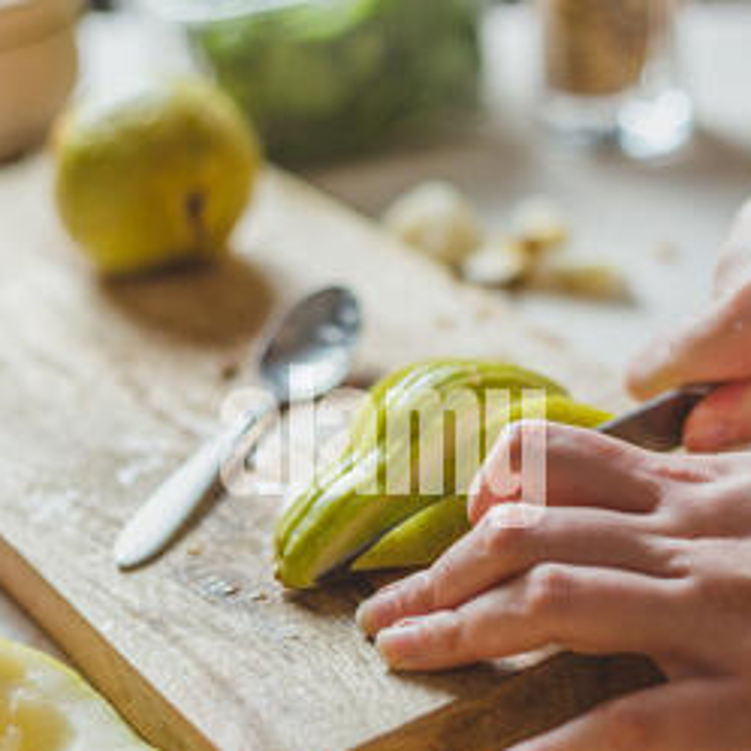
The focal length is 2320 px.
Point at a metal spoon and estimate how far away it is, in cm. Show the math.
Pixel: (285, 378)
Endpoints: (119, 565), (354, 297)
Apparent span = √((354 - 119)² + (565 - 297)²) = 356 px
Actual span ≈ 10.2 cm
Depth = focal length · actual span / apparent span = 2320 · 10.2 / 356 = 66.5 cm
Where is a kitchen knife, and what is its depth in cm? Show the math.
Pixel: (659, 420)
Endpoints: (616, 438), (710, 390)
Apparent span = √((710 - 616)² + (438 - 390)²) = 106 px
Actual span ≈ 2.7 cm
Depth = focal length · actual span / apparent span = 2320 · 2.7 / 106 = 59.1 cm
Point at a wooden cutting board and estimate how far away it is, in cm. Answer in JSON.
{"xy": [107, 423], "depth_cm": 64.8}
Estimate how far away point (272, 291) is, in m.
0.720
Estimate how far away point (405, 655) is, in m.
0.531
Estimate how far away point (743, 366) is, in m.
0.607
